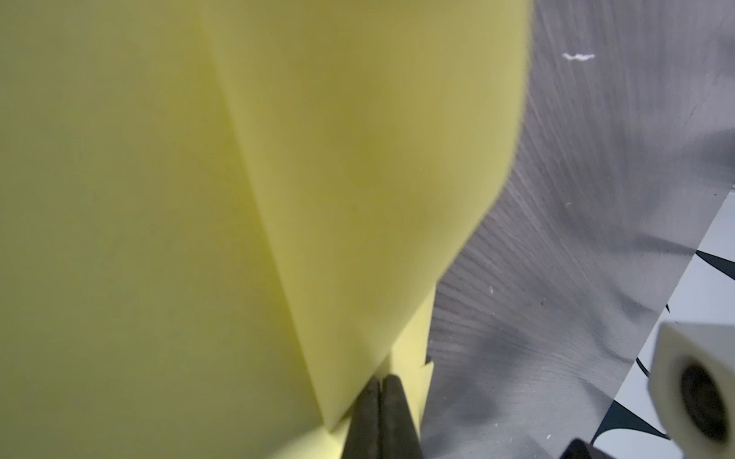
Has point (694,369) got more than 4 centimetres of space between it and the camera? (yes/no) yes
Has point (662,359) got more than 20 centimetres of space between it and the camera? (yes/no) no
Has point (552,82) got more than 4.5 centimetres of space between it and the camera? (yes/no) yes
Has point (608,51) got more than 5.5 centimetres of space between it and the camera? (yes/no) yes
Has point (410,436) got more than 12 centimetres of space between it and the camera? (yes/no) no
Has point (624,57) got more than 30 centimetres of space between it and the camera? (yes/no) no
